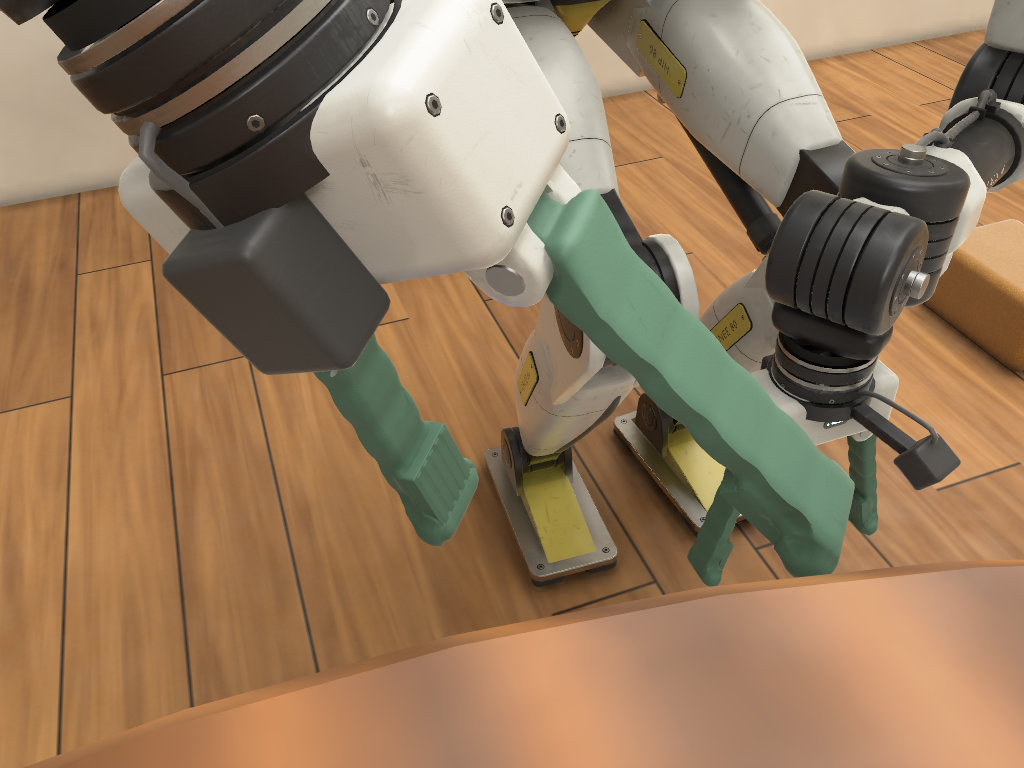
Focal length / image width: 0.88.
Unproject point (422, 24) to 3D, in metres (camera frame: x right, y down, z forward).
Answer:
(-0.017, -0.068, 0.171)

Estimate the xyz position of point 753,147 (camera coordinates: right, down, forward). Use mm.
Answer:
(212, -207, 794)

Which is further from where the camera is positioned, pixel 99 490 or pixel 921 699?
pixel 99 490

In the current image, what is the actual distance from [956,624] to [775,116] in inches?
27.49

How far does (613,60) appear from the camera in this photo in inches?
83.75

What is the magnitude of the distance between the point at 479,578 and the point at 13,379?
2.744ft

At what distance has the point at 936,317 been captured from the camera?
4.674ft

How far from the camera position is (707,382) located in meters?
0.218

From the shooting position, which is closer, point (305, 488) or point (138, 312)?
point (305, 488)

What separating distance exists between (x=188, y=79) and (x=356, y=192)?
1.42 inches

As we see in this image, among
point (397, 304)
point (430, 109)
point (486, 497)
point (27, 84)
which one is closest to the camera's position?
point (430, 109)

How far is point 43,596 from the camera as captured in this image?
3.487 feet

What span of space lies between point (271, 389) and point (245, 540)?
11.72 inches

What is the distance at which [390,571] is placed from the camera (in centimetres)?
107.1

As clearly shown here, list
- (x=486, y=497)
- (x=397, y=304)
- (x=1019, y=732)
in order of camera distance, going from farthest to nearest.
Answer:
(x=397, y=304) → (x=486, y=497) → (x=1019, y=732)

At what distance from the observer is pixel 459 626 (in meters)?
1.007

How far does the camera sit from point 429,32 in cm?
16.9

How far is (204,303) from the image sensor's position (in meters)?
0.193

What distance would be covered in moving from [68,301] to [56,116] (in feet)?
1.535

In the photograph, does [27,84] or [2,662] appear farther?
[27,84]

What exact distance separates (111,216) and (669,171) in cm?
112.5

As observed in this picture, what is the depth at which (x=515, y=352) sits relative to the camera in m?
1.397

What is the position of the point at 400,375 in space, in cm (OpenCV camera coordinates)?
(-16.8, -1.3, 136.4)
